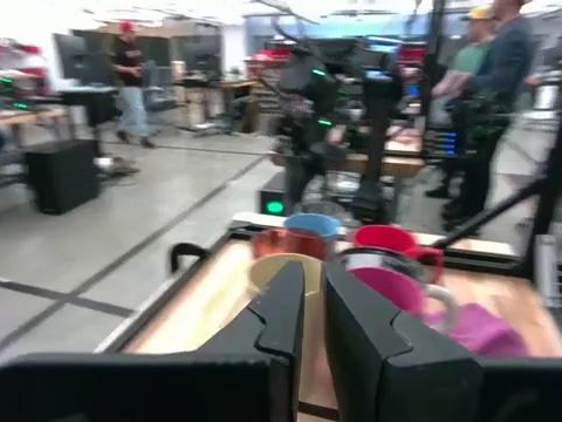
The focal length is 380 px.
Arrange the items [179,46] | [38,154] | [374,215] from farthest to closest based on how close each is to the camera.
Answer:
[179,46] → [38,154] → [374,215]

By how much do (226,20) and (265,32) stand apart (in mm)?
578

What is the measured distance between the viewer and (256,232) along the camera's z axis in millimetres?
1034

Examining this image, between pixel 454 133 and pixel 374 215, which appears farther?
pixel 454 133

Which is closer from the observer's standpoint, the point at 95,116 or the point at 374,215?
the point at 374,215

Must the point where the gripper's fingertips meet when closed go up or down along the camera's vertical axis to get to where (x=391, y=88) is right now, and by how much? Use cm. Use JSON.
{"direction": "up", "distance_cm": 22.5}

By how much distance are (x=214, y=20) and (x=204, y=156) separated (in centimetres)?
201.3

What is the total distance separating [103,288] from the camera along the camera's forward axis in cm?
231.4

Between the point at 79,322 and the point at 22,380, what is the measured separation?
2.33 m

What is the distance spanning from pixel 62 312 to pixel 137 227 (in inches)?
43.23

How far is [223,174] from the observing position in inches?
176.97

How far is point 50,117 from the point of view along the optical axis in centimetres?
347.6

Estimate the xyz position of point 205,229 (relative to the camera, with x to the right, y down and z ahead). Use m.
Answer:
(-0.621, 0.150, 3.127)

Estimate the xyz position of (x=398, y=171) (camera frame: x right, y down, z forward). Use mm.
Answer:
(559, -186, 1802)

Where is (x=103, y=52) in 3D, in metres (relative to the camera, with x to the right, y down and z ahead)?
(-1.905, -1.703, 4.063)

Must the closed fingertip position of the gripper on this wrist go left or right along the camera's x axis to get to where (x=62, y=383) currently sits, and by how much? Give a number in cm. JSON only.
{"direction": "left", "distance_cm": 3.1}

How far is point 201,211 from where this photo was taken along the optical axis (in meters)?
3.44

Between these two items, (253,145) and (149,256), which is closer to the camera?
(149,256)

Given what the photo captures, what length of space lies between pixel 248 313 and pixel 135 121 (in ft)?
18.49

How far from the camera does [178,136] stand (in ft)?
20.81

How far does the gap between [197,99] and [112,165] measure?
97.84 inches

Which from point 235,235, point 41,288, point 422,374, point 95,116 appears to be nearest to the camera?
point 422,374

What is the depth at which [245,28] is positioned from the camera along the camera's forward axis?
5.57m

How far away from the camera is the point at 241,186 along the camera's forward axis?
13.310 feet

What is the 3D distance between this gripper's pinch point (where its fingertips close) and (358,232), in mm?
386

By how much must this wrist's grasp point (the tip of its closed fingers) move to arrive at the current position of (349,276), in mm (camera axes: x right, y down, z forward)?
(6, -4, -16)

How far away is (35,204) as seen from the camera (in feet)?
11.10
